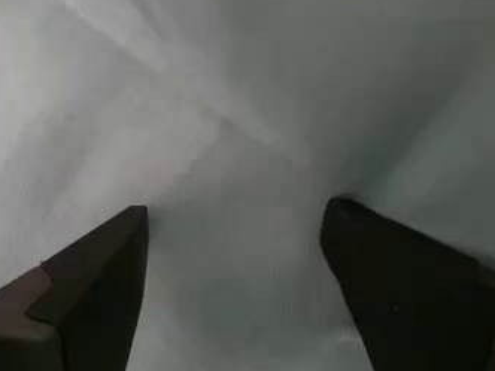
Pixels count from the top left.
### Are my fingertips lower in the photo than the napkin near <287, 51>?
yes

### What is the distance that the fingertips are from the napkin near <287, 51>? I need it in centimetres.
4.1

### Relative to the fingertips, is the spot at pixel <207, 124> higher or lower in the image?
higher

